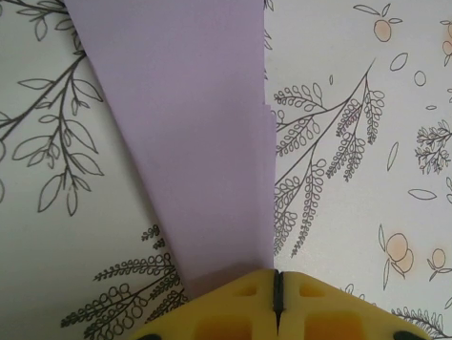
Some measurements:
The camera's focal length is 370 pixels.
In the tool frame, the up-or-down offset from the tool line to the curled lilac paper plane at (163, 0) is 6.7 cm up.
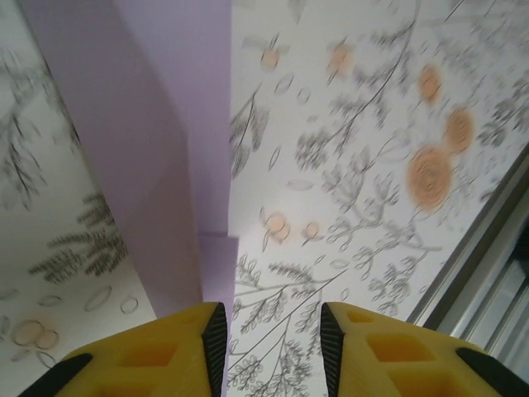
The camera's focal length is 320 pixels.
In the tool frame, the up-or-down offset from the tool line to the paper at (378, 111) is 3.9 cm up.
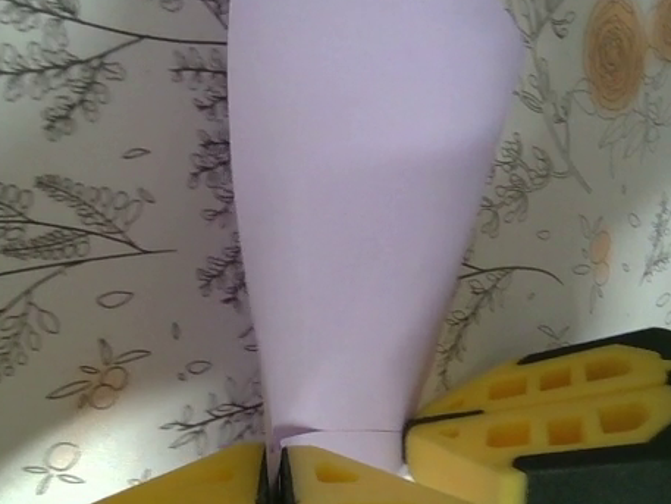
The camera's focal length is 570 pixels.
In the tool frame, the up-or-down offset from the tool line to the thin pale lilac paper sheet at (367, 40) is 6.0 cm up.
